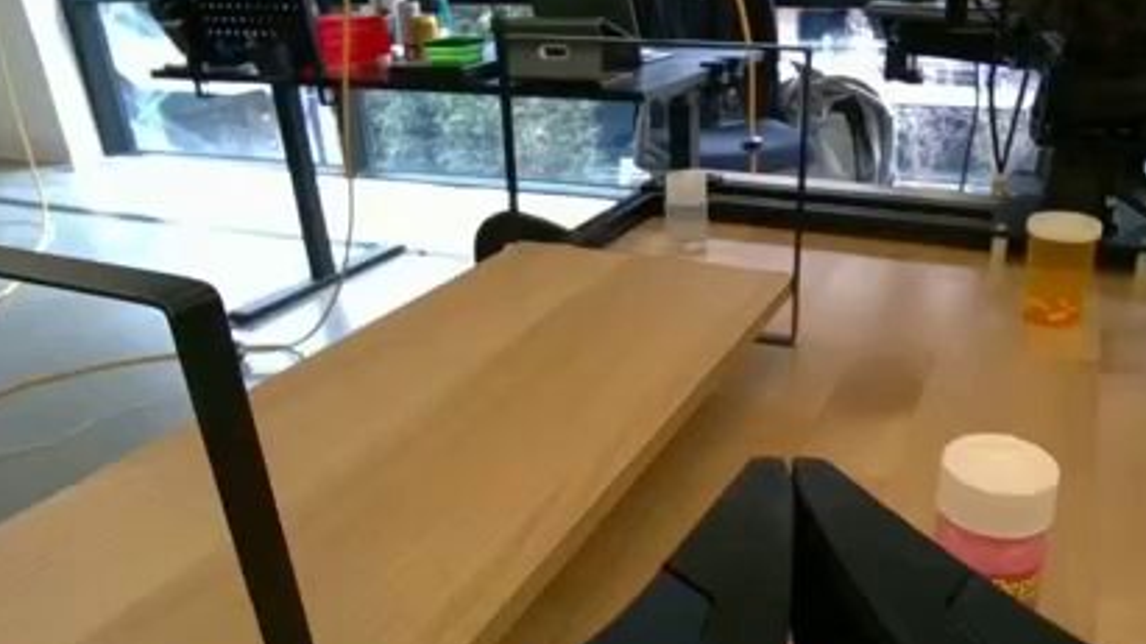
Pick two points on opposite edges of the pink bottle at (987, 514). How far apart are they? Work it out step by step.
Actual size ~ 3.6 cm
Edge pixels: (939, 506), (1049, 526)
Apparent size = sqrt((1049 - 939)**2 + (526 - 506)**2) = 112 px
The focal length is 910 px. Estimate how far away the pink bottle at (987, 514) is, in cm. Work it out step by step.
Distance from the camera = focal length * actual size / apparent size = 910 * 3.6 / 112 = 29.2 cm
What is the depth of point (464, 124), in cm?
302.2
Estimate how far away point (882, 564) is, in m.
0.075
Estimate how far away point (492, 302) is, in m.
0.532
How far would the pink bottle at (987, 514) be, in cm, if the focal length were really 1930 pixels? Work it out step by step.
Distance from the camera = focal length * actual size / apparent size = 1930 * 3.6 / 112 = 62.0 cm
